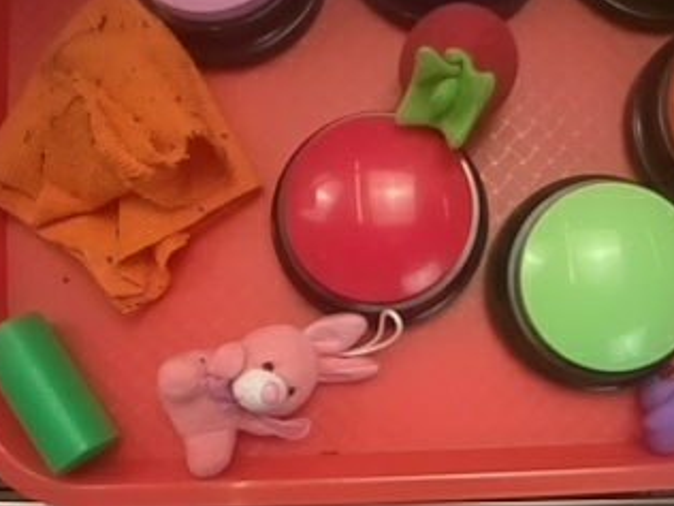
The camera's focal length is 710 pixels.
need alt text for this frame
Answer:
A red tray holding round push buttons, a crumpled cloth and small toys, seen from above.
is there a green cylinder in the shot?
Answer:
yes, bottom left
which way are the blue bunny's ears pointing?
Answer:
The bunny is pink, not blue, and its ears point to the right.
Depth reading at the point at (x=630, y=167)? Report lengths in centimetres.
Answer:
about 29.1cm
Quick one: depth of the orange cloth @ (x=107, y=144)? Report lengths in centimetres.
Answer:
about 25.6cm
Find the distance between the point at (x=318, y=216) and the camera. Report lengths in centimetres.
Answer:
about 26.5cm
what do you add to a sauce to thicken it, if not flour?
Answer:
cornstarch slurry
